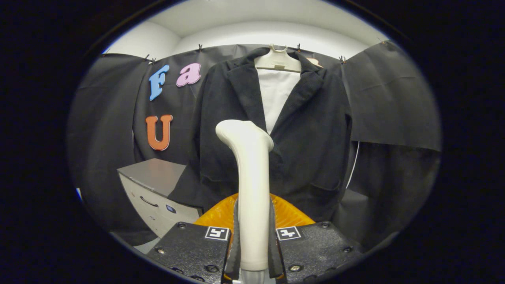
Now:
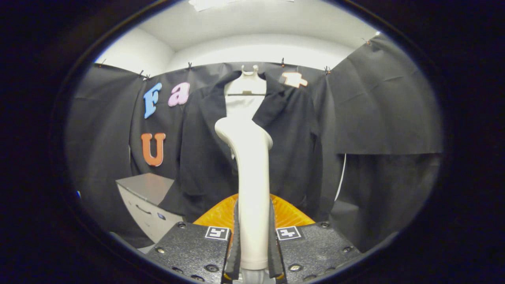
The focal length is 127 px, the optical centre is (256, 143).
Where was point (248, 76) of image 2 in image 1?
[278, 52]
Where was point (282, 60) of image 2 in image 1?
[298, 46]
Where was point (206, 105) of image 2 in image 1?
[235, 76]
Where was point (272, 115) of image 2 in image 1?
[312, 92]
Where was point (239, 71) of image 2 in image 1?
[266, 48]
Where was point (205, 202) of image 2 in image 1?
[231, 190]
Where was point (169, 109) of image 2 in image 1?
[177, 89]
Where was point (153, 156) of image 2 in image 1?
[158, 140]
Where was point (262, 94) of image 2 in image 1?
[297, 71]
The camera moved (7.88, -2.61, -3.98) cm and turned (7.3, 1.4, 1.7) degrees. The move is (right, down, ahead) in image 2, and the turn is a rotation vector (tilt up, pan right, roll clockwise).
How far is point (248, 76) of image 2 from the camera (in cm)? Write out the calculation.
Same point in image 1: (278, 52)
Lens distortion: too large to triangulate
Depth by eye ≈ 36.9 cm
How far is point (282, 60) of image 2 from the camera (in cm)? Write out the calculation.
Same point in image 1: (298, 46)
Lens distortion: too large to triangulate
Depth by eye ≈ 82.3 cm
